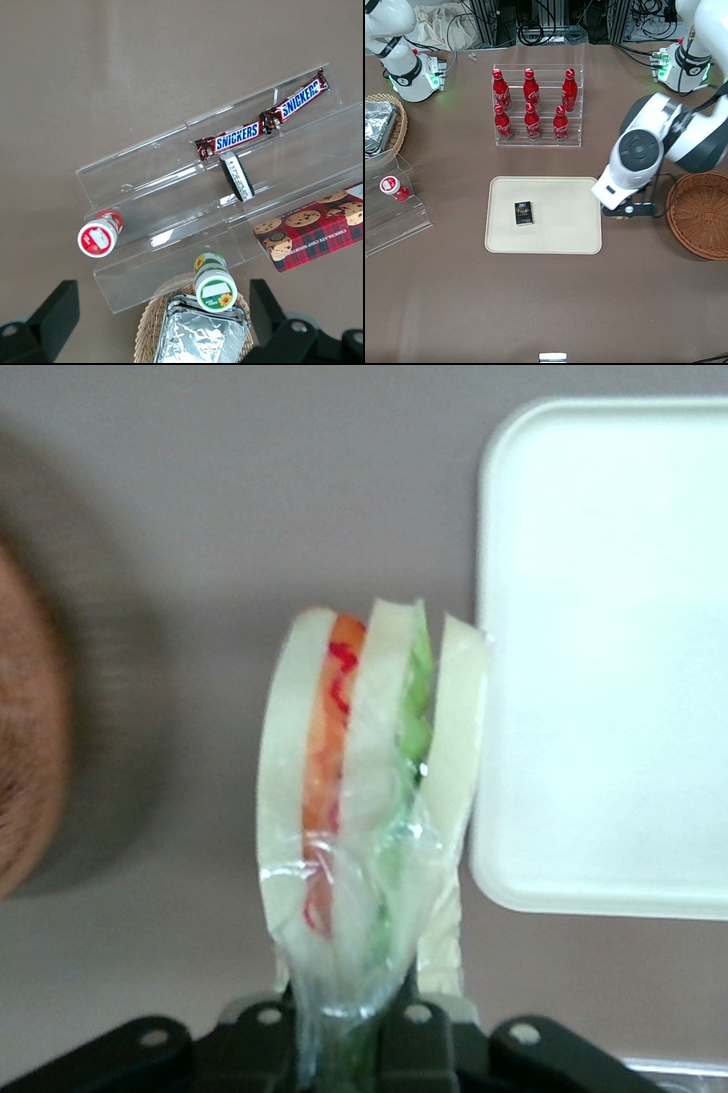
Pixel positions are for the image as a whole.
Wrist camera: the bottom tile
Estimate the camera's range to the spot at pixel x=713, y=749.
32.9 centimetres

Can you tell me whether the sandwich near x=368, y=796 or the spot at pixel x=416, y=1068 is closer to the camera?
The spot at pixel x=416, y=1068

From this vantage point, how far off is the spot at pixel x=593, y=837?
35.8 centimetres

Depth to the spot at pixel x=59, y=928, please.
44.7 centimetres

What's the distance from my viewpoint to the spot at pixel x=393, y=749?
13.5 centimetres

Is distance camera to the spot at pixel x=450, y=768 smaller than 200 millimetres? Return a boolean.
True

